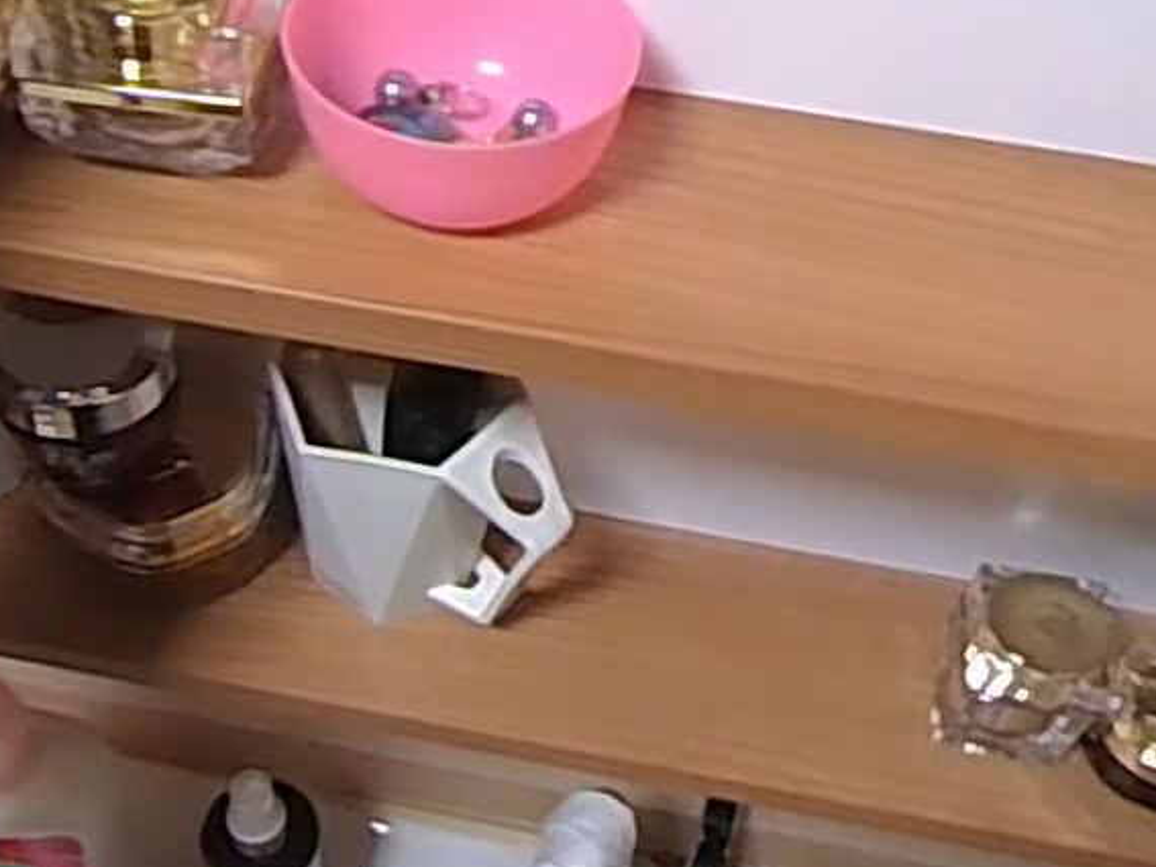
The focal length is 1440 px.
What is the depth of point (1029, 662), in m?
0.470
